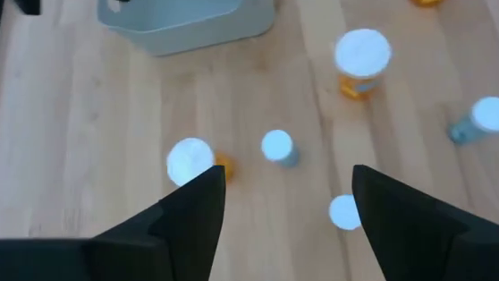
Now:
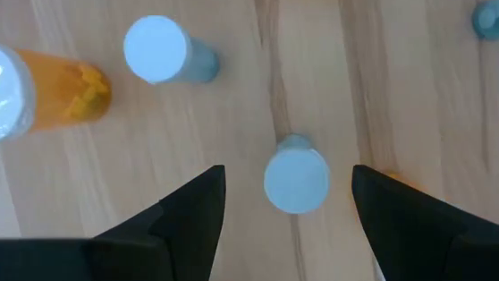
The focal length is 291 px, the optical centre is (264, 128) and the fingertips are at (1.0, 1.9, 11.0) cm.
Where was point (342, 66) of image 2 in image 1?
[371, 158]
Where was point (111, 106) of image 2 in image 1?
[233, 178]
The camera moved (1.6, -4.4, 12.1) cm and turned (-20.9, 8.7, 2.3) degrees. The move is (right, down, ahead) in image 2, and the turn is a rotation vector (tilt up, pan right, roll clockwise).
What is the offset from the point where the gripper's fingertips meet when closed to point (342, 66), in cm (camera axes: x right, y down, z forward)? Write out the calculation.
In image 1: (371, 158)
Lens distortion: small
Corrected for the turn = (371, 158) rotated by (20.9, -8.7, -2.3) degrees = (324, 47)
Disparity in y = 47 - 66 = -19 px
Pixels from centre = 47 - 128 = -81 px
Depth = (focal length × move down - pixels from centre × move ahead) / disparity = (291 × (-4.4) - (-81) × 12.1) / (-19) = (-1280.4 - (-980.1)) / (-19) = -300.3 / (-19) = 15.8 cm
Right of the camera = (x - centre x) × depth / focal length = (342 - 264) × 15.8 / 291 = 4.2 cm
Down from the camera = (y - centre y) × depth / focal length = (66 - 128) × 15.8 / 291 = -3.4 cm
From the fingertips = (right, down, depth) - fingertips = (4.2, -3.4, 15.8) - (1.0, 1.9, 11.0) = (3.2, -5.3, 4.8) cm
If I closed now, would that point be between the fingertips? no
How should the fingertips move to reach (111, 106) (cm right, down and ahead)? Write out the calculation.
In image 1: (233, 178)
Lens distortion: small
Corrected for the turn = (233, 178) rotated by (20.9, -8.7, -2.3) degrees = (186, 73)
Disparity in x = 186 - 111 = 75 px
Pixels from centre = 186 - 264 = -78 px
Depth = (focal length × move right - pixels from centre × move ahead) / disparity = (291 × 1.6 - (-78) × 12.1) / 75 = (465.6 - (-943.8)) / 75 = 1409.4 / 75 = 18.8 cm
Right of the camera = (x - centre x) × depth / focal length = (111 - 264) × 18.8 / 291 = -9.9 cm
Down from the camera = (y - centre y) × depth / focal length = (106 - 128) × 18.8 / 291 = -1.4 cm
From the fingertips = (right, down, depth) - fingertips = (-9.9, -1.4, 18.8) - (1.0, 1.9, 11.0) = (-10.9, -3.3, 7.8) cm
If I closed now, would that point be between the fingertips? no
